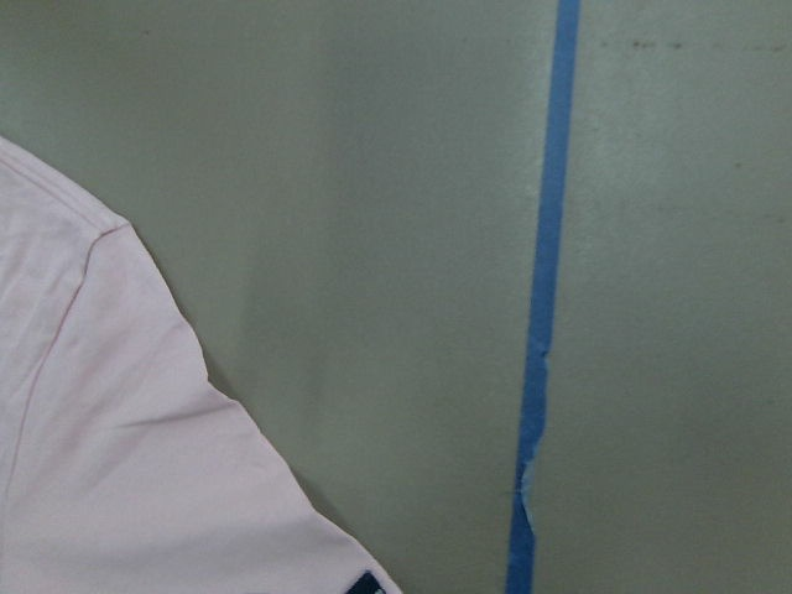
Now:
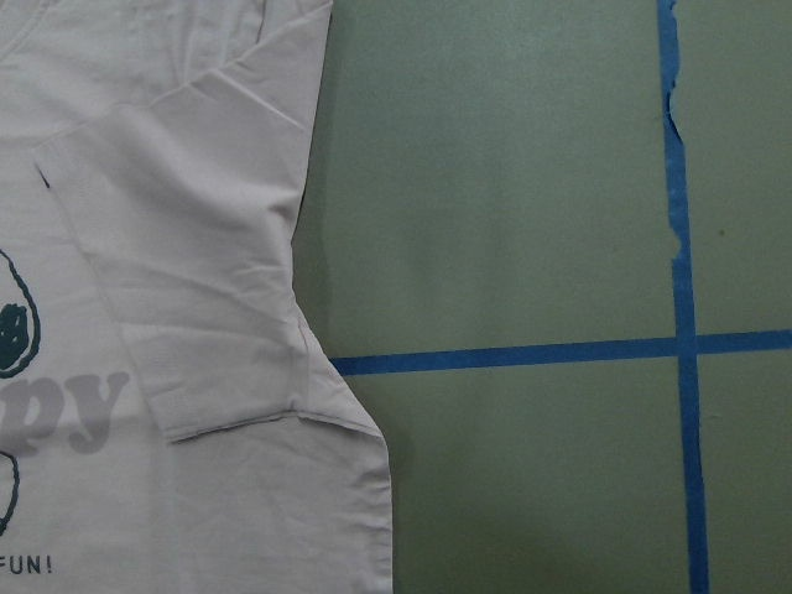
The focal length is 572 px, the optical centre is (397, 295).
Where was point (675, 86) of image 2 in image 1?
[532, 456]
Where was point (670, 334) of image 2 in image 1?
out of view
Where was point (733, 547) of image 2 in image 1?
out of view
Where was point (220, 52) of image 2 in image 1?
[34, 307]
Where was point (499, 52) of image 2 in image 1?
[329, 368]
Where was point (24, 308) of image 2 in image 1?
out of view
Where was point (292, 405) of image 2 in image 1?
out of view
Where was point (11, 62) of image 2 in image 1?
out of view
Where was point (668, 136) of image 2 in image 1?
[516, 522]
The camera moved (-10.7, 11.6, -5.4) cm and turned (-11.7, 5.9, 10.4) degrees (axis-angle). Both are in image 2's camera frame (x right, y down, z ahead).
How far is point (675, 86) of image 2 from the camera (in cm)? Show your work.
Match in image 1: (532, 456)
Lens distortion: small
With the camera's turn undone = (532, 456) rotated by (11.7, -5.9, -10.4) degrees = (483, 314)
Shift in y = 314 − 86 = 228 px
Pixels from centre = 314 − 295 = 19 px
Depth = (focal length × move down − pixels from centre × move ahead) / shift = (572 × 11.6 − 19 × (-5.4)) / 228 = (6635.2 − (-102.6)) / 228 = 6737.8 / 228 = 29.6 cm
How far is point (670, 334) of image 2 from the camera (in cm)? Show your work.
Match in image 1: out of view, so can't triangulate
Depth ≈ 29.6 cm
